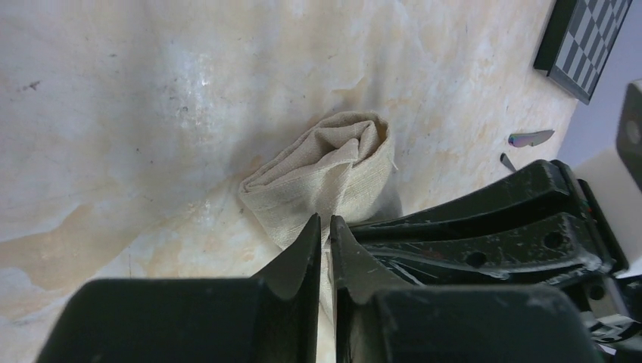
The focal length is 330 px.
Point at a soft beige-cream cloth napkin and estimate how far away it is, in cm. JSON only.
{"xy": [324, 178], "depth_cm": 15.7}
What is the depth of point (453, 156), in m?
0.311
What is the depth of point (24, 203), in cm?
10.2
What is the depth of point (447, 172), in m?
0.315
